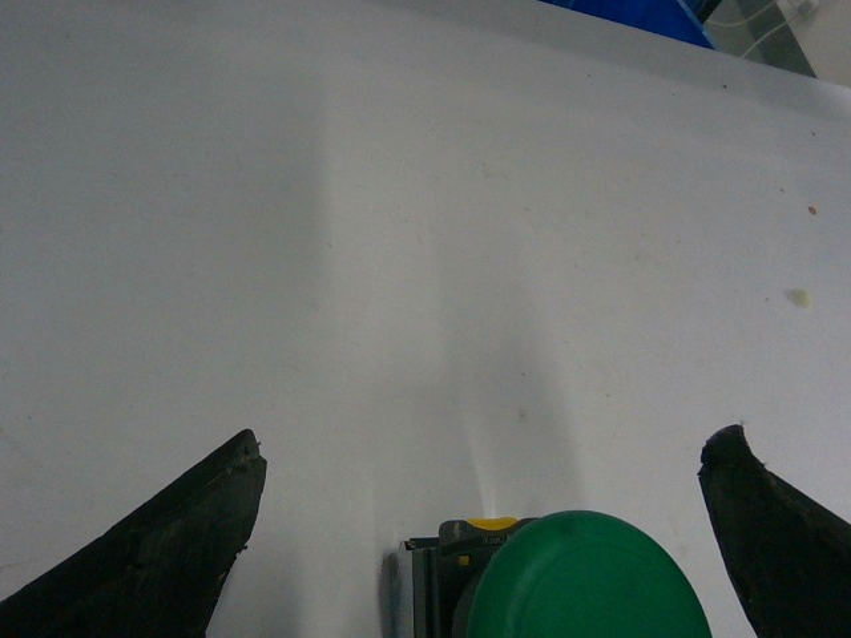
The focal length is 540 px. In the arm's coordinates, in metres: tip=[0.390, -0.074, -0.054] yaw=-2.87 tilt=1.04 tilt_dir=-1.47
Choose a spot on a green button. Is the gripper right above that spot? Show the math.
Green button: pixel (572, 585)
Spot straight below the gripper: (420, 492)
Gap right in the image ≈ 0.004 m
Gap up in the image ≈ -0.024 m
Image right, in the arm's axes = (cos(yaw), sin(yaw)) = (cos(-2.87), sin(-2.87)) = (-0.963, -0.268)
Image up, in the arm's axes = (-sin(yaw), cos(yaw)) = (0.268, -0.963)
Move = gap right * image right + gap up * image up = 0.004 * (-0.963, -0.268) + (-0.024) * (0.268, -0.963) = (-0.010, 0.022) m
Goal = tip + move = (0.390, -0.074) + (-0.010, 0.022) = (0.380, -0.052) m
Distance to move = sqrt((-0.010)^2 + 0.022^2) = 0.024 m
Lined up (within 0.02 m)? 0.024 >= 0.02, so no
